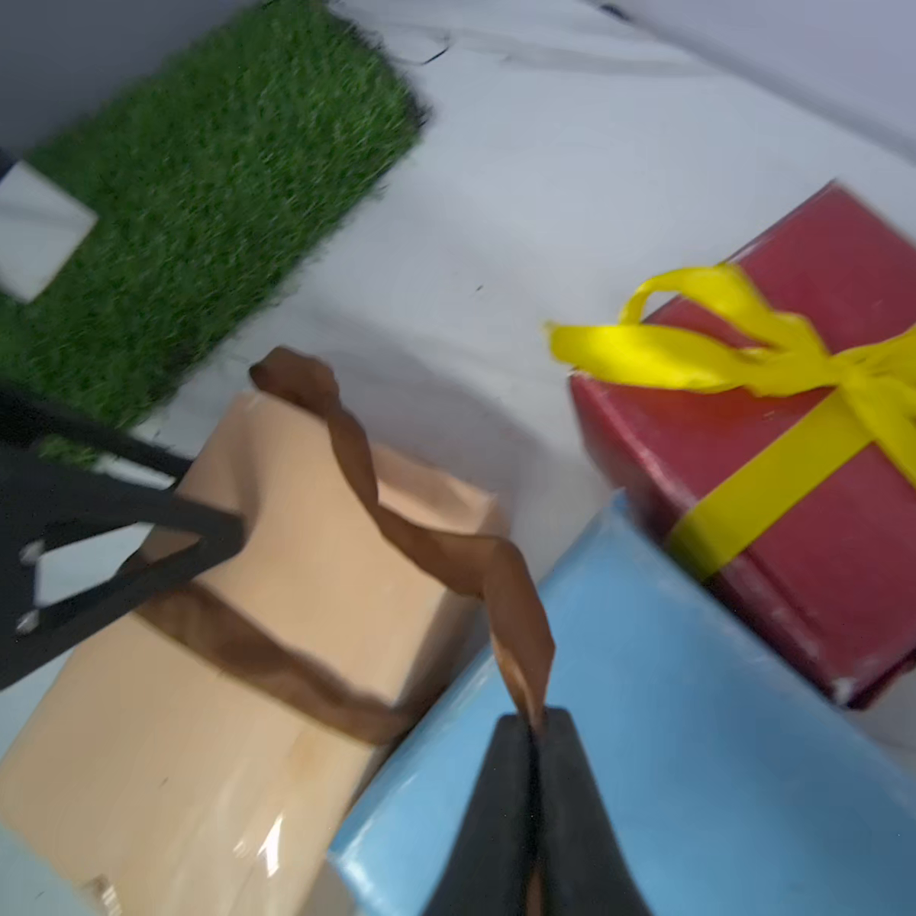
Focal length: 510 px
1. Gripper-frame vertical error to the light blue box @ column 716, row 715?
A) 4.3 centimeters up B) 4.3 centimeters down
B
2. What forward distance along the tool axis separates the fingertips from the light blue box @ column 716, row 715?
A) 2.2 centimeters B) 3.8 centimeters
B
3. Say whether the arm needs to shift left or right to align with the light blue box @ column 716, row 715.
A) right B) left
A
